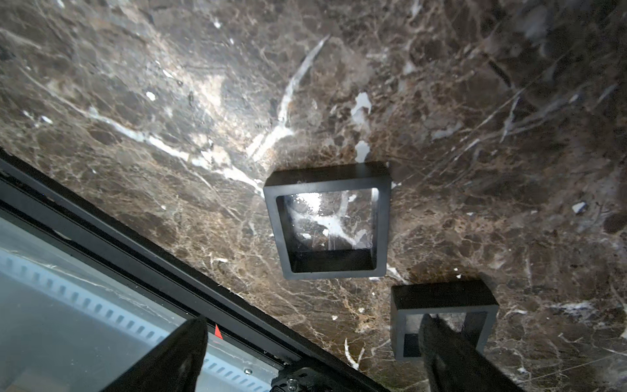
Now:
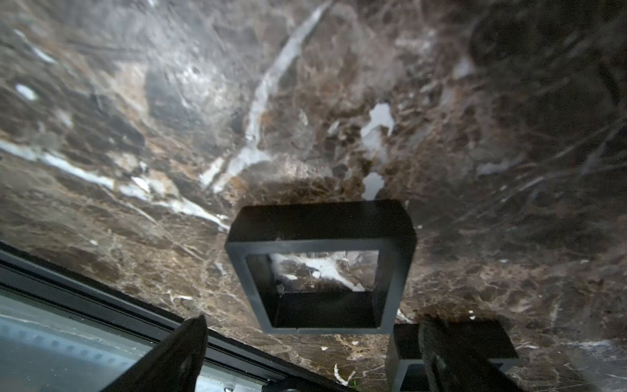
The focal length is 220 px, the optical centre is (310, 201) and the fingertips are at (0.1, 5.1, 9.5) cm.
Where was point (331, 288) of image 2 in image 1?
[337, 246]
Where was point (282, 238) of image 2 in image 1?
[302, 181]
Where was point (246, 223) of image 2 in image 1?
[275, 176]
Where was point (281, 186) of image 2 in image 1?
[300, 154]
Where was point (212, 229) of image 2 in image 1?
[250, 192]
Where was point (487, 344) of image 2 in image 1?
[475, 302]
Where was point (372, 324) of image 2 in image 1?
[370, 267]
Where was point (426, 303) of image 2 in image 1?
[416, 261]
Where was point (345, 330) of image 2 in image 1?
[348, 273]
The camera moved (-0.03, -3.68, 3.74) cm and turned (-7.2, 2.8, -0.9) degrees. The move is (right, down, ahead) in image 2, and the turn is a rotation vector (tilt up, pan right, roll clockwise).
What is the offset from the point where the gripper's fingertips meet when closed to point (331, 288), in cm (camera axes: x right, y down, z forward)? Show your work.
Same point in image 1: (337, 246)
Lens distortion: small
Corrected for the turn = (337, 246) rotated by (7.2, -2.8, 0.9) degrees = (325, 218)
Parallax in y = 218 - 288 = -70 px
Pixels from centre = 218 - 201 = 17 px
Depth = (focal length * move down - pixels from centre * move ahead) / parallax = (220 * (-3.68) - 17 * 3.74) / (-70) = (-809.6 - 63.58) / (-70) = -873.18 / (-70) = 12.5 cm
Right of the camera: about 1.2 cm
Down from the camera: about 4.6 cm
From the fingertips = (right, down, depth) - fingertips = (1.2, 4.6, 12.5) - (0.1, 5.1, 9.5) = (1.1, -0.5, 3.0) cm
If I closed now, would that point be between the fingertips? no
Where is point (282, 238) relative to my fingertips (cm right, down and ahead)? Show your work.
Same point in image 1: (302, 181)
Lens distortion: small
Corrected for the turn = (302, 181) rotated by (7.2, -2.8, 0.9) degrees = (291, 152)
Parallax in y = 152 - 238 = -86 px
Pixels from centre = 152 - 201 = -49 px
Depth = (focal length * move down - pixels from centre * move ahead) / parallax = (220 * (-3.68) - (-49) * 3.74) / (-86) = (-809.6 - (-183.26)) / (-86) = -626.34 / (-86) = 7.3 cm
Right of the camera = (x - centre x) * depth / focal length = (282 - 310) * 7.3 / 220 = -0.9 cm
Down from the camera = (y - centre y) * depth / focal length = (238 - 201) * 7.3 / 220 = 1.2 cm
From the fingertips = (right, down, depth) - fingertips = (-0.9, 1.2, 7.3) - (0.1, 5.1, 9.5) = (-1.0, -3.9, -2.2) cm
If I closed now, would that point be between the fingertips? no
